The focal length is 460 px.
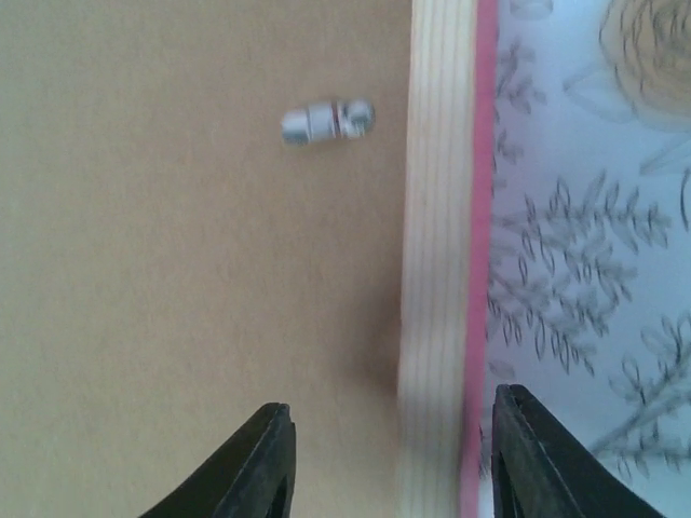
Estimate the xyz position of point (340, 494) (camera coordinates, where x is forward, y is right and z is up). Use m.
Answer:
(0.121, -0.001, -0.062)

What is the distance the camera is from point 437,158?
10.2cm

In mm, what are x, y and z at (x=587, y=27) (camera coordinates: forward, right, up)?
(99, 53, 51)

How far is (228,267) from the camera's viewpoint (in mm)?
139

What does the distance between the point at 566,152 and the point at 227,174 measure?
0.09 meters

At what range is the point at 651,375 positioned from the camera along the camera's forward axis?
0.303ft

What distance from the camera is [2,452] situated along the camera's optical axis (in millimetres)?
188

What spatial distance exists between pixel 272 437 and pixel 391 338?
0.151ft

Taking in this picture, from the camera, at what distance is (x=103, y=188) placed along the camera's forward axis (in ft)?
0.53

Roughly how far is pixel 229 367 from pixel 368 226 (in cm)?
6.0

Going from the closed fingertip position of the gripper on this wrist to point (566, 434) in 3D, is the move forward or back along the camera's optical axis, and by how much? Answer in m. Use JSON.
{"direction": "back", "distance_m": 0.023}

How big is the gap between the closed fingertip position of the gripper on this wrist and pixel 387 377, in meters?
0.02

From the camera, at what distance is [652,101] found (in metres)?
0.09

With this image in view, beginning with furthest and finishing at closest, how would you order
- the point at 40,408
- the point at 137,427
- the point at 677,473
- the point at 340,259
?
the point at 40,408
the point at 137,427
the point at 340,259
the point at 677,473

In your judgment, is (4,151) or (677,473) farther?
(4,151)

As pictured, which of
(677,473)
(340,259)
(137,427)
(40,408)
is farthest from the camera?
(40,408)

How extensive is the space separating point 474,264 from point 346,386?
4.7cm

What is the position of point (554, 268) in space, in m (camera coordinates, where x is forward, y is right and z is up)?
(0.102, 0.047, -0.002)

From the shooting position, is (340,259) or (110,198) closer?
(340,259)

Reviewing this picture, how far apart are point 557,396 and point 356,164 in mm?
74

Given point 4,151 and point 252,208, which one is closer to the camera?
point 252,208

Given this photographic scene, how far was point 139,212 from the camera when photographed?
0.506 ft

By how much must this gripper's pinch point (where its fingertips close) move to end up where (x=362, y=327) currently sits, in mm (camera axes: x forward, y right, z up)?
(25, -1, 17)

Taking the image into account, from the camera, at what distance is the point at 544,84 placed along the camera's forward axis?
103 mm

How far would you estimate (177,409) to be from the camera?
14.7 cm

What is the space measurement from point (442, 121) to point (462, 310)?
42mm

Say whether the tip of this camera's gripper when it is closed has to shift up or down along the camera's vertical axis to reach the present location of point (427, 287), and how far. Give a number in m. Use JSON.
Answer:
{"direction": "up", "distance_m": 0.028}
